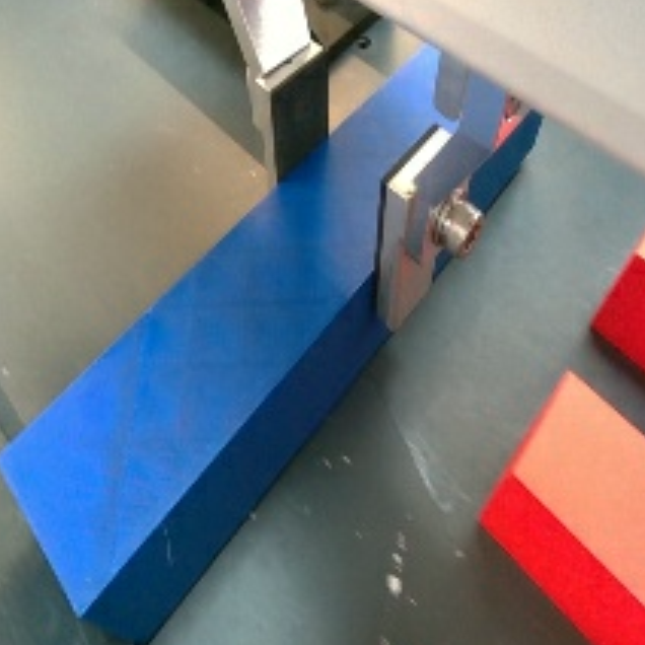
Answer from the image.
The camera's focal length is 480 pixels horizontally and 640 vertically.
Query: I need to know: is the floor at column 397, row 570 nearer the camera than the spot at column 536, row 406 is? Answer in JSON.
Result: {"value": true}
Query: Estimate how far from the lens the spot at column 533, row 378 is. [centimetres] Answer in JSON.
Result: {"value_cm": 16.1}
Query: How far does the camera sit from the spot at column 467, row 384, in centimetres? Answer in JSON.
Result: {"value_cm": 15.9}
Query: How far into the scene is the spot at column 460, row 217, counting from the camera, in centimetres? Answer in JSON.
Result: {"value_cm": 12.2}
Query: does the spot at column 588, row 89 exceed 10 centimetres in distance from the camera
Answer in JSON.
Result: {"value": false}
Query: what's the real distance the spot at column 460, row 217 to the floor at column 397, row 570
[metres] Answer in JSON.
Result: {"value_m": 0.075}
